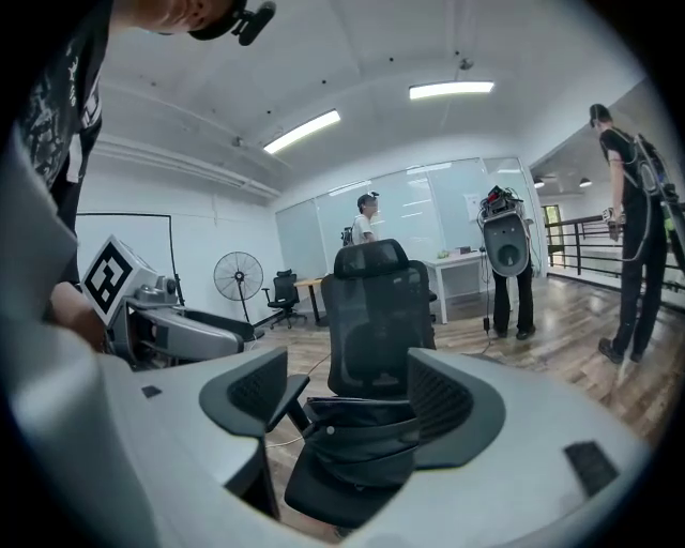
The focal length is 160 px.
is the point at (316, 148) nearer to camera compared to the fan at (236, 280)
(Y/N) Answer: N
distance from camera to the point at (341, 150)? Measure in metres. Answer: 2.914 metres
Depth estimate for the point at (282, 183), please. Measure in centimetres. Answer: 347.2 centimetres
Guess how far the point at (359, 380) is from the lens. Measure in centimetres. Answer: 60.9 centimetres
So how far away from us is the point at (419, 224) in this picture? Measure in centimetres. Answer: 262.2 centimetres
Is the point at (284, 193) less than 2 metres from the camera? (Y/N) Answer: N
